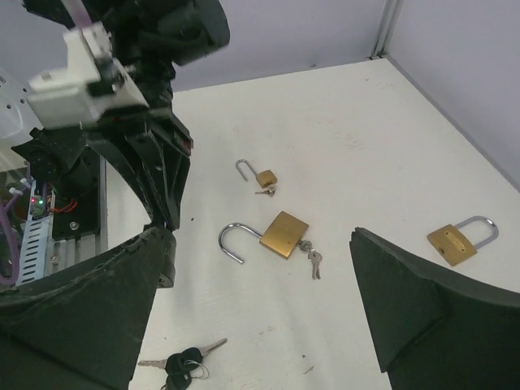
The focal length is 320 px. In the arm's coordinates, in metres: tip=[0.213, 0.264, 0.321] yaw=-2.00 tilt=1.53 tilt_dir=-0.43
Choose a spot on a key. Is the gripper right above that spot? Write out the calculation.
Key: at (314, 257)
Where the gripper would land: (256, 360)
Error right in the image ≈ 0.086 m
Error up in the image ≈ 0.139 m
Image right, in the arm's axes = (cos(yaw), sin(yaw)) = (cos(-2.00), sin(-2.00)) = (-0.416, -0.909)
Image up, in the arm's axes = (-sin(yaw), cos(yaw)) = (0.909, -0.416)
Move = error right * image right + error up * image up = 0.086 * (-0.416, -0.909) + 0.139 * (0.909, -0.416) = (0.091, -0.136) m
Goal = tip + move = (0.213, 0.264) + (0.091, -0.136) = (0.304, 0.128) m
Distance to move = sqrt(0.091^2 + (-0.136)^2) = 0.164 m
Lined up (within 0.02 m)? 0.164 >= 0.02, so no
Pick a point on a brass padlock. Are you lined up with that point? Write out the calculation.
Brass padlock: at (266, 178)
Where the gripper would land: (256, 360)
Error right in the image ≈ 0.013 m
Error up in the image ≈ 0.285 m
Image right, in the arm's axes = (cos(yaw), sin(yaw)) = (cos(-2.00), sin(-2.00)) = (-0.416, -0.909)
Image up, in the arm's axes = (-sin(yaw), cos(yaw)) = (0.909, -0.416)
Move = error right * image right + error up * image up = 0.013 * (-0.416, -0.909) + 0.285 * (0.909, -0.416) = (0.254, -0.130) m
Goal = tip + move = (0.213, 0.264) + (0.254, -0.130) = (0.467, 0.134) m
Distance to move = sqrt(0.254^2 + (-0.130)^2) = 0.285 m
Lined up (within 0.02 m)? 0.285 >= 0.02, so no
